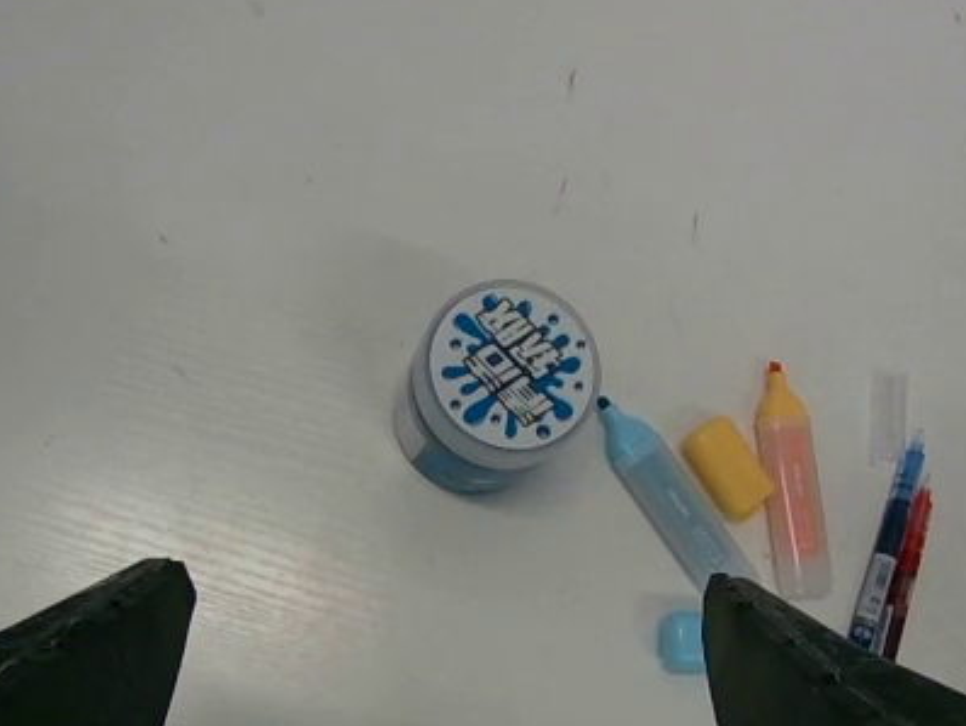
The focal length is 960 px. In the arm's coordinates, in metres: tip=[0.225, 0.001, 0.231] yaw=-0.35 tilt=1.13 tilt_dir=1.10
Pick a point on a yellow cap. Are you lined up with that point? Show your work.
Yellow cap: pixel (724, 462)
Spot straight below the gripper: (327, 659)
Error right in the picture ≈ 0.158 m
Error up in the picture ≈ 0.082 m
Picture right, in the arm's axes = (cos(yaw), sin(yaw)) = (cos(-0.35), sin(-0.35)) = (0.939, -0.343)
Picture up, in the arm's axes = (-sin(yaw), cos(yaw)) = (0.343, 0.939)
Move = error right * picture right + error up * picture up = 0.158 * (0.939, -0.343) + 0.082 * (0.343, 0.939) = (0.176, 0.023) m
New position = tip + move = (0.225, 0.001) + (0.176, 0.023) = (0.401, 0.024) m
Length of the move = sqrt(0.176^2 + 0.023^2) = 0.177 m
Lined up (within 0.02 m)? 0.177 >= 0.02, so no
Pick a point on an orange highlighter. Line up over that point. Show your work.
Orange highlighter: pixel (799, 535)
Spot straight below the gripper: (327, 659)
Error right in the picture ≈ 0.193 m
Error up in the picture ≈ 0.054 m
Picture right, in the arm's axes = (cos(yaw), sin(yaw)) = (cos(-0.35), sin(-0.35)) = (0.939, -0.343)
Picture up, in the arm's axes = (-sin(yaw), cos(yaw)) = (0.343, 0.939)
Move = error right * picture right + error up * picture up = 0.193 * (0.939, -0.343) + 0.054 * (0.343, 0.939) = (0.200, -0.015) m
New position = tip + move = (0.225, 0.001) + (0.200, -0.015) = (0.425, -0.014) m
Length of the move = sqrt(0.200^2 + (-0.015)^2) = 0.201 m
Already lined up (within 0.02 m)? 0.201 >= 0.02, so no
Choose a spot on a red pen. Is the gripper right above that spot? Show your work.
Red pen: pixel (901, 588)
Spot straight below the gripper: (327, 659)
Error right in the picture ≈ 0.247 m
Error up in the picture ≈ 0.034 m
Picture right, in the arm's axes = (cos(yaw), sin(yaw)) = (cos(-0.35), sin(-0.35)) = (0.939, -0.343)
Picture up, in the arm's axes = (-sin(yaw), cos(yaw)) = (0.343, 0.939)
Move = error right * picture right + error up * picture up = 0.247 * (0.939, -0.343) + 0.034 * (0.343, 0.939) = (0.244, -0.053) m
New position = tip + move = (0.225, 0.001) + (0.244, -0.053) = (0.469, -0.052) m
Length of the move = sqrt(0.244^2 + (-0.053)^2) = 0.250 m
Lined up (within 0.02 m)? 0.250 >= 0.02, so no
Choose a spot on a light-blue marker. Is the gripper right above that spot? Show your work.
Light-blue marker: pixel (654, 474)
Spot straight below the gripper: (327, 659)
Error right in the picture ≈ 0.128 m
Error up in the picture ≈ 0.077 m
Picture right, in the arm's axes = (cos(yaw), sin(yaw)) = (cos(-0.35), sin(-0.35)) = (0.939, -0.343)
Picture up, in the arm's axes = (-sin(yaw), cos(yaw)) = (0.343, 0.939)
Move = error right * picture right + error up * picture up = 0.128 * (0.939, -0.343) + 0.077 * (0.343, 0.939) = (0.147, 0.028) m
New position = tip + move = (0.225, 0.001) + (0.147, 0.028) = (0.372, 0.029) m
Length of the move = sqrt(0.147^2 + 0.028^2) = 0.150 m
Lined up (within 0.02 m)? 0.150 >= 0.02, so no
